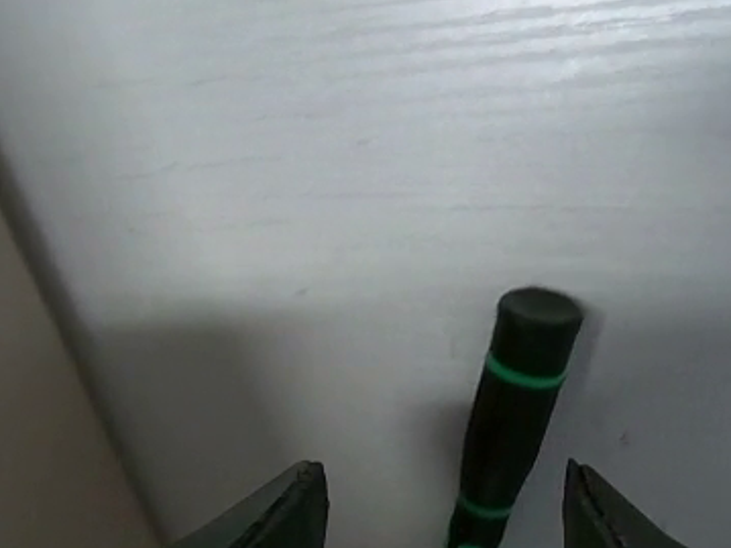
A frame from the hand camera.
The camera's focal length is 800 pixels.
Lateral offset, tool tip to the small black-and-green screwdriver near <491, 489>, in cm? right 1
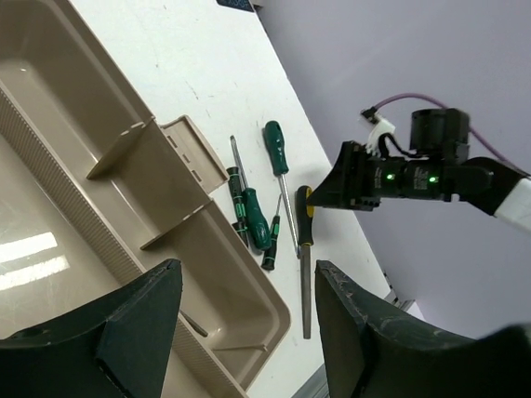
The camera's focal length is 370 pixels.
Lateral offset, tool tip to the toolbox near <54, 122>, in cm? left 23
